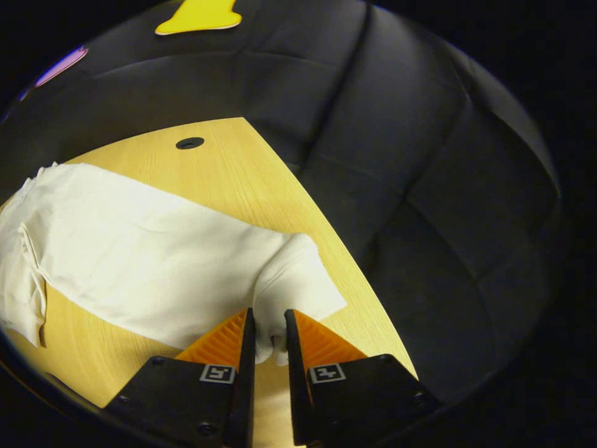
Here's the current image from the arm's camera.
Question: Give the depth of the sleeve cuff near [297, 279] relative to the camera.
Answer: 0.164 m

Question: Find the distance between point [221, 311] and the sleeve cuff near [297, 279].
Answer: 0.070 m

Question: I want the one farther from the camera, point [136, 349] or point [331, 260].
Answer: point [331, 260]

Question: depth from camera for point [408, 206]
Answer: 0.484 m

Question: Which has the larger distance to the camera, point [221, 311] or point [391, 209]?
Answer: point [391, 209]

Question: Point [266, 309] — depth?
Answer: 0.140 m

